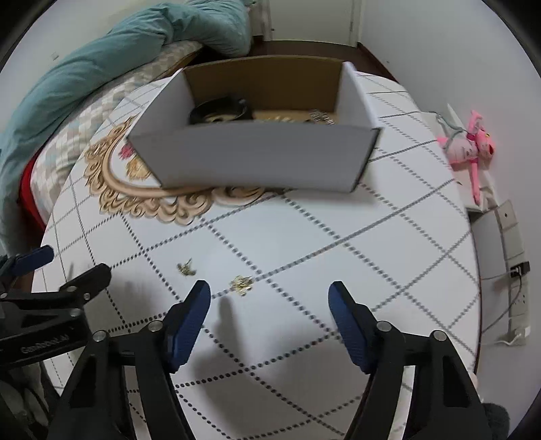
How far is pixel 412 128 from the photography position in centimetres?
20.1

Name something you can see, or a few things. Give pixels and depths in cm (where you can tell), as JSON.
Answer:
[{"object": "black band", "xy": [220, 110]}, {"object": "teal duvet", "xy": [112, 54]}, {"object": "white cardboard box", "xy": [257, 156], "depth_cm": 13.8}, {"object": "pink plush toy", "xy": [470, 149]}]

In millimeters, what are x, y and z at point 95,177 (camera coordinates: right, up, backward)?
(-239, 72, -207)

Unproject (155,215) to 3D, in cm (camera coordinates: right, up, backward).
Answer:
(-10.5, 1.3, -17.2)

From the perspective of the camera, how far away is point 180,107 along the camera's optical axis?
183mm

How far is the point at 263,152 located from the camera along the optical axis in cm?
13.4

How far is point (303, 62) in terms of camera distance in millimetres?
157

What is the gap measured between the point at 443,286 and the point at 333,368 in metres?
0.115

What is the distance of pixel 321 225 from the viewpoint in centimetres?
15.7

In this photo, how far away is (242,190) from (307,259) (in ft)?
0.258

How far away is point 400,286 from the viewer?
0.435 ft

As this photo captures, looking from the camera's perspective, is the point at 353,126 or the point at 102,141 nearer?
the point at 353,126

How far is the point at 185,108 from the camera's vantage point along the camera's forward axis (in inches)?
7.60

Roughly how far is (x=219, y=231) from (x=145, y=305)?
0.088 m

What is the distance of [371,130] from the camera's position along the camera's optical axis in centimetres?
10.4

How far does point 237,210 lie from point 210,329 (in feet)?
0.312

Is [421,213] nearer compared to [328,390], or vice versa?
[328,390]

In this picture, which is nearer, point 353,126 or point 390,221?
point 353,126
